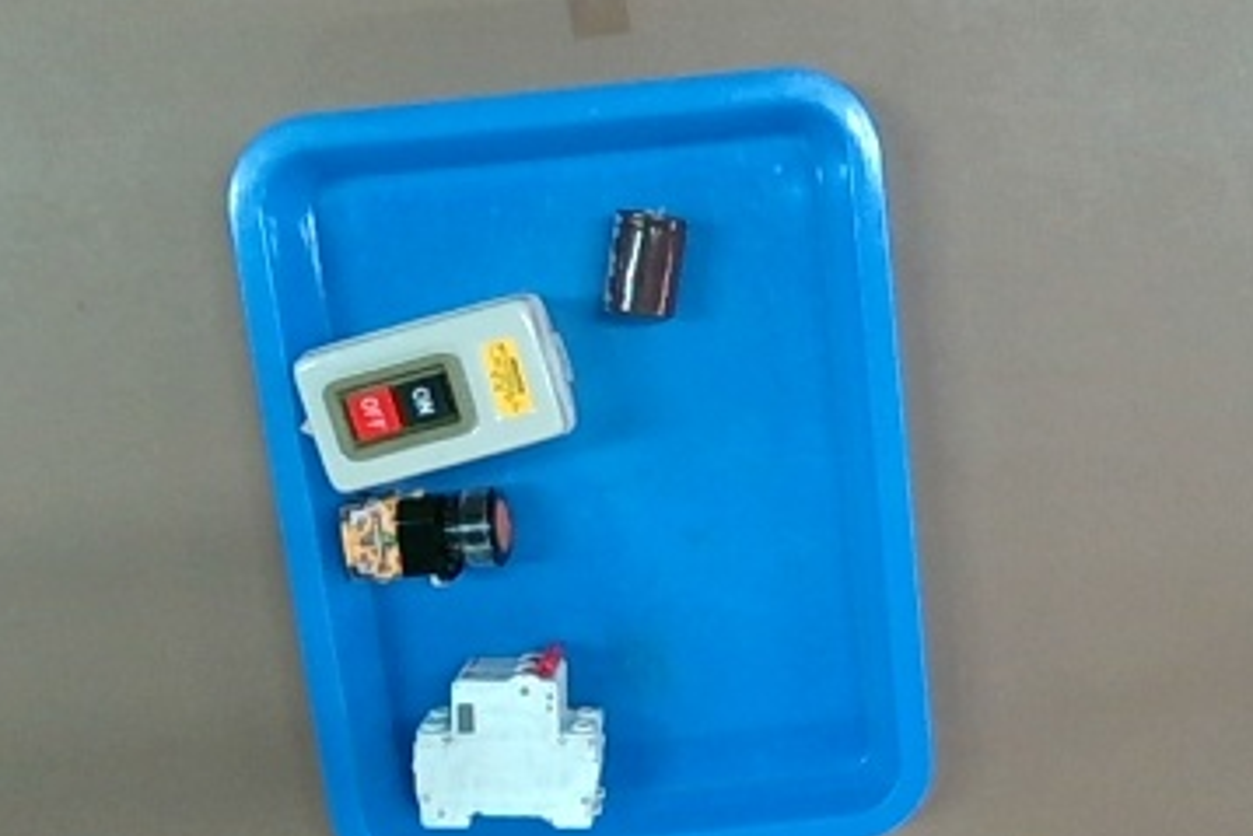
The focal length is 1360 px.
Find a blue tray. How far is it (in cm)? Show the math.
Location: (719, 550)
Edges: (277, 513), (903, 444)
Span in the image = √((903 - 277)² + (513 - 444)²) = 630 px
Physical span ≈ 26.2 cm
Depth = focal length × physical span / span in the image = 1360 × 26.2 / 630 = 56.6 cm
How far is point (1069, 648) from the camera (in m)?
0.621
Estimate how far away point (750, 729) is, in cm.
61.9
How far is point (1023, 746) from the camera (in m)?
0.629
